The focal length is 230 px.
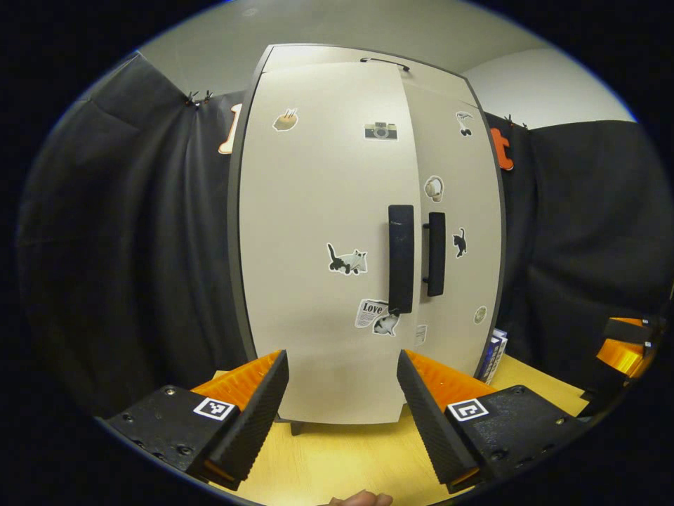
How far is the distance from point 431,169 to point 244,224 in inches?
11.26

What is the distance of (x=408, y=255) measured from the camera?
232mm

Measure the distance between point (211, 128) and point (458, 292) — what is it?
1044 millimetres

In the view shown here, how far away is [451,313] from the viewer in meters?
0.35

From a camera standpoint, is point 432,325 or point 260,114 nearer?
point 260,114

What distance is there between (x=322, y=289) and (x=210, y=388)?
18.4cm

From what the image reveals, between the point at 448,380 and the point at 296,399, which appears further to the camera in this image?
the point at 296,399

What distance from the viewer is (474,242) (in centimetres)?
34.0

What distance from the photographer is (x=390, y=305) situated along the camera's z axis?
0.25 meters

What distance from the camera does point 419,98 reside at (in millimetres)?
290

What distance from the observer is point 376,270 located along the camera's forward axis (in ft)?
0.83

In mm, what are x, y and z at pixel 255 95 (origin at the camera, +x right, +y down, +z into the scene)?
(-123, -263, 234)

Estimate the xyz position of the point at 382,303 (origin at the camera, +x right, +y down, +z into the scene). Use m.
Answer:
(0.054, 0.069, 0.256)

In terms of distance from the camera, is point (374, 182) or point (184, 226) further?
point (184, 226)

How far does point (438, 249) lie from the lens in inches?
10.99

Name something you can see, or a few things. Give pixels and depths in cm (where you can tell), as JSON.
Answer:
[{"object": "pale wooden worktop", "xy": [345, 457]}, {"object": "newspaper clipping", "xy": [373, 315], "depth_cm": 25.8}, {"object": "shoe cabinet", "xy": [366, 232], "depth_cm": 24.8}, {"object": "cat", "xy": [347, 258], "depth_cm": 25.1}]

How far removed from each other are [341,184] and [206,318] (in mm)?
772

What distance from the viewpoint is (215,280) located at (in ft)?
2.43
